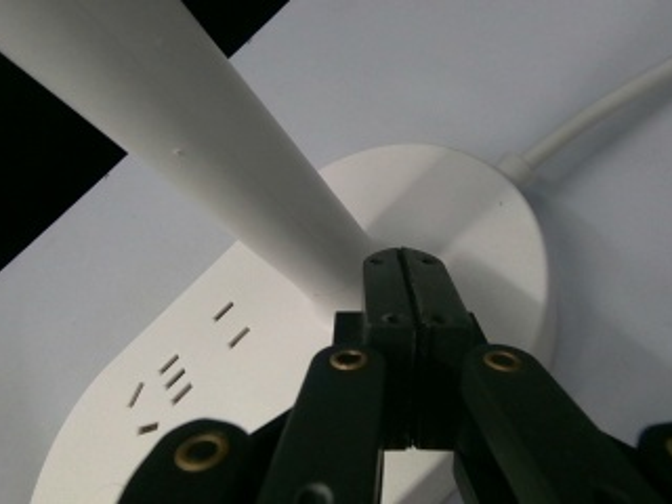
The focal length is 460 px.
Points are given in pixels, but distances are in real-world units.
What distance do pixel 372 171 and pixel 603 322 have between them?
0.082 m

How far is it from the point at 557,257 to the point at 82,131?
1.043 feet

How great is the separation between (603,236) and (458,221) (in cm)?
4.8

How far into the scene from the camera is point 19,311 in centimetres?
27.1

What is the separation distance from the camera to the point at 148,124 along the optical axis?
68 millimetres

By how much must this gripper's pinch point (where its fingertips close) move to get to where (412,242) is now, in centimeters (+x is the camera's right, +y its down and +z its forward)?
(0.9, -0.9, 1.7)

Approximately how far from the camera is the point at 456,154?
0.451 feet

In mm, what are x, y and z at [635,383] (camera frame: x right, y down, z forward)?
(76, 33, 113)

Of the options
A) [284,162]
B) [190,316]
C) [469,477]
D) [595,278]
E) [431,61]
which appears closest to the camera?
[469,477]

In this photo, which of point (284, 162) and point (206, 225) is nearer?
point (284, 162)

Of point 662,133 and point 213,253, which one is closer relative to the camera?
point 662,133

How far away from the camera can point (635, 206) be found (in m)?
0.134

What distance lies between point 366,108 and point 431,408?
17.2 cm

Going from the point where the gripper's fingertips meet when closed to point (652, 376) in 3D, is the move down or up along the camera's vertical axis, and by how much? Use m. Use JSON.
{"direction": "down", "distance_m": 0.025}

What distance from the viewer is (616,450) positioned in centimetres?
4.9

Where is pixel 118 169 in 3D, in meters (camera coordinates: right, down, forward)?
(-0.140, -0.054, 0.300)

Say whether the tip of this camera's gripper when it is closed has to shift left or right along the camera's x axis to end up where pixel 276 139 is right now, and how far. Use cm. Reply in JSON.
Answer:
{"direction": "left", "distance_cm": 2.4}

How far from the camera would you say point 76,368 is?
221mm

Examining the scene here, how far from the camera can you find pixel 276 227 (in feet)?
0.304

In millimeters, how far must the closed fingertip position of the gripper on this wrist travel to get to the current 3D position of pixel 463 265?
21

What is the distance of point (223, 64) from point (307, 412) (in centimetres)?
5.3

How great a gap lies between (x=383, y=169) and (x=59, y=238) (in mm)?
238

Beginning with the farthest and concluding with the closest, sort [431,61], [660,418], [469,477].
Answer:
[431,61], [660,418], [469,477]

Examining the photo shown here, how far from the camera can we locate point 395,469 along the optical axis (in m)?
0.101

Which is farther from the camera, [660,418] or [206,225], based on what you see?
[206,225]

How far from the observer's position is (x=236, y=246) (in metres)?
0.163

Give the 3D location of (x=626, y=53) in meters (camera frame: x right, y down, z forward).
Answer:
(0.107, -0.073, 0.163)
